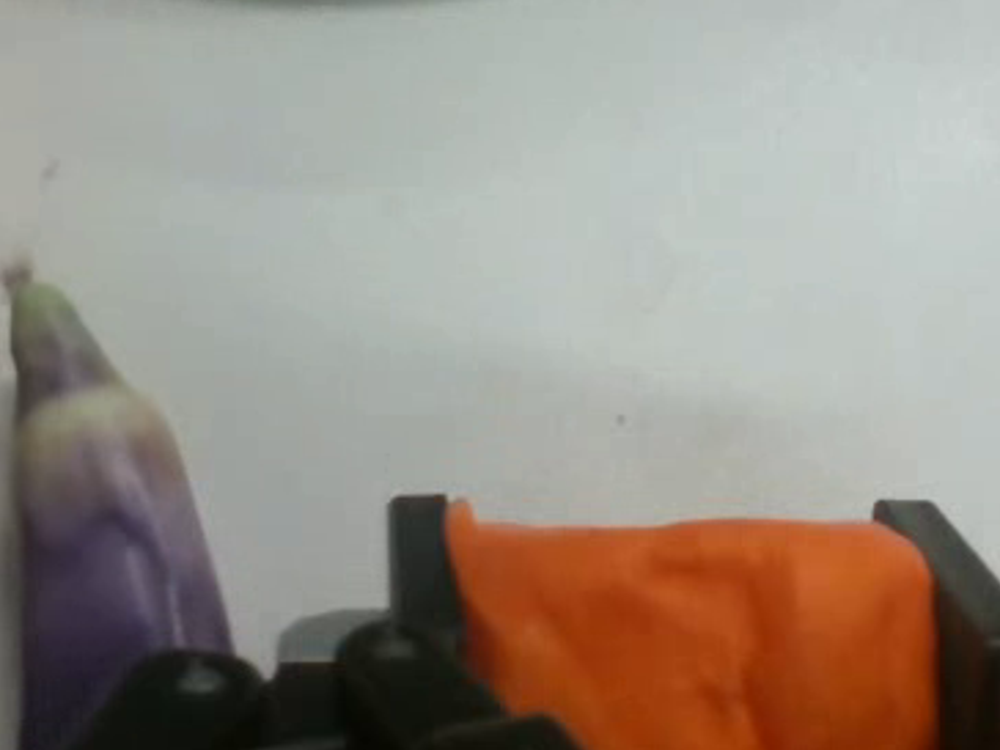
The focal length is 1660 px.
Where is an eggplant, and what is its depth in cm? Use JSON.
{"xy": [119, 570], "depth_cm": 21.2}
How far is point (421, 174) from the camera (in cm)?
26.0
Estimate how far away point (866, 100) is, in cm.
25.8
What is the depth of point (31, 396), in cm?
22.6
